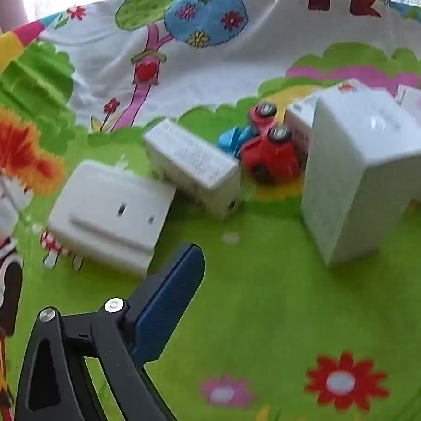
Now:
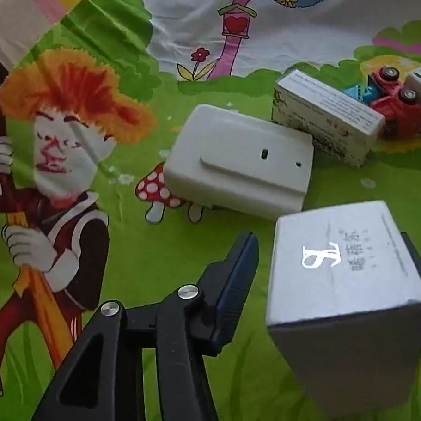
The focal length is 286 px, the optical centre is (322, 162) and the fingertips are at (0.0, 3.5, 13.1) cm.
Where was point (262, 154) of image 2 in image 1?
[119, 209]
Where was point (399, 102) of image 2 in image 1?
[267, 143]
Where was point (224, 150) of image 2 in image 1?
[89, 206]
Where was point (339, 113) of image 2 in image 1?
[190, 163]
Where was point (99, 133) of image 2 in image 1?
[20, 186]
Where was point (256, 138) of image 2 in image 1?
[118, 193]
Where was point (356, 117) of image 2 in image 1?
[206, 166]
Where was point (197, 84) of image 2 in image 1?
[102, 136]
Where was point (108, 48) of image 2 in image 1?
[32, 106]
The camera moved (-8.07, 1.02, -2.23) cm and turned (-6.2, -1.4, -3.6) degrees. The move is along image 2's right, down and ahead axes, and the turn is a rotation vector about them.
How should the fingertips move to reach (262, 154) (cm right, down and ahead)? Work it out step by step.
Match in image 1: (119, 209)
Lens distortion: too large to triangulate
Depth ≈ 16.1 cm
Right of the camera = (x − centre x) × depth / focal length = (262 − 322) × 16.1 / 286 = -3.4 cm
Down from the camera = (y − centre y) × depth / focal length = (154 − 162) × 16.1 / 286 = -0.5 cm
From the fingertips = (right, down, depth) − fingertips = (-3.4, -0.5, 16.1) − (0.0, 3.5, 13.1) = (-3.4, -4.0, 3.0) cm
Would closing now pinch that exact spot? no
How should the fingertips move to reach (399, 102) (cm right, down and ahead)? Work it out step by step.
Match in image 1: (267, 143)
Lens distortion: small
Corrected for the turn = (267, 143) rotated by (6.2, 1.4, 3.6) degrees = (276, 108)
Parallax in x = 276 − 399 = -123 px
Pixels from centre = 276 − 322 = -46 px
Depth = (focal length × move right − pixels from centre × move ahead) / parallax = (286 × (-8.07) − (-46) × (-2.23)) / (-123) = (-2308.02 − 102.58) / (-123) = -2410.6 / (-123) = 19.6 cm
Right of the camera ≈ 5.5 cm
Down from the camera ≈ -4.2 cm
From the fingertips = (right, down, depth) − fingertips = (5.5, -4.2, 19.6) − (0.0, 3.5, 13.1) = (5.5, -7.7, 6.5) cm
Would closing now pinch that exact spot? no
